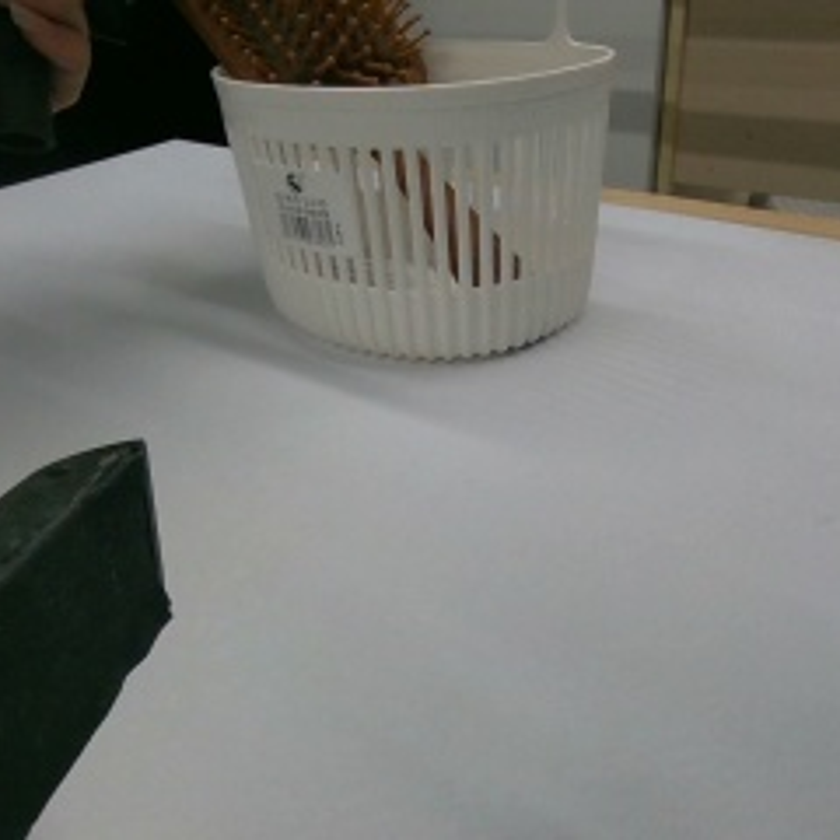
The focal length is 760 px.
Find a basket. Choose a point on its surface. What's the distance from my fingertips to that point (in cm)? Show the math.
Where the fingertips would meet: pixel (506, 463), depth ≈ 11.2 cm
Basket: pixel (425, 187), depth ≈ 25.9 cm
Forward = object depth - fingertip depth = 25.9 - 11.2 = 14.7 cm
Right of the fingertips ≈ -1.6 cm
Down from the fingertips ≈ -8.6 cm
Straight-line distance = √(forward² + right² + down²) = √(14.7² + (-1.6)² + (-8.6)²) = 17.1 cm
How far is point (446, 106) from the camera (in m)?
0.241
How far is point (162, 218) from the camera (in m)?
0.480
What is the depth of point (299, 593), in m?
0.199
